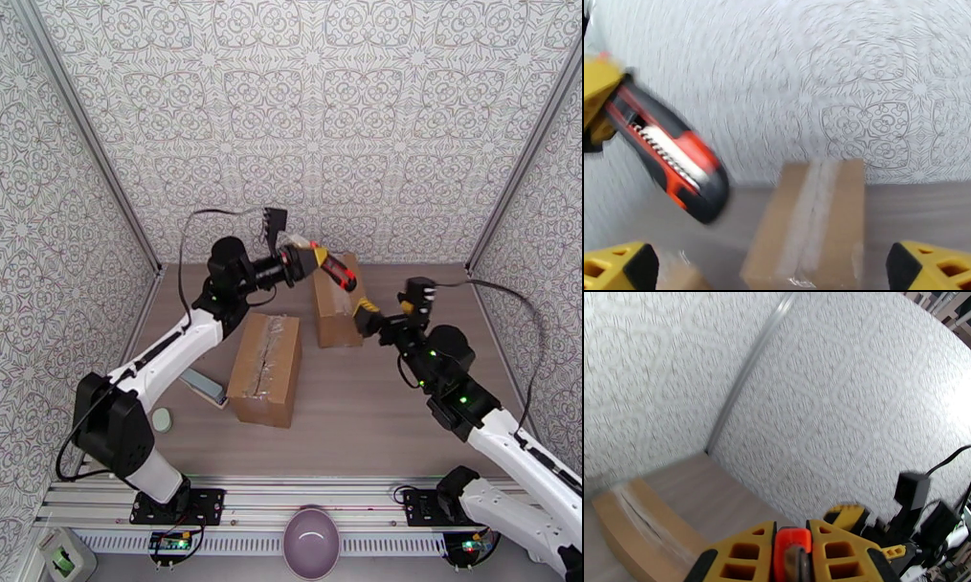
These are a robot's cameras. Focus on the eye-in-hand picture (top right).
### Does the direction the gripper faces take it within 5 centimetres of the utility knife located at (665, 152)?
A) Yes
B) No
B) No

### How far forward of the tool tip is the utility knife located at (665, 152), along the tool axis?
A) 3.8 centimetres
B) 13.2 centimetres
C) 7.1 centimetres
C) 7.1 centimetres

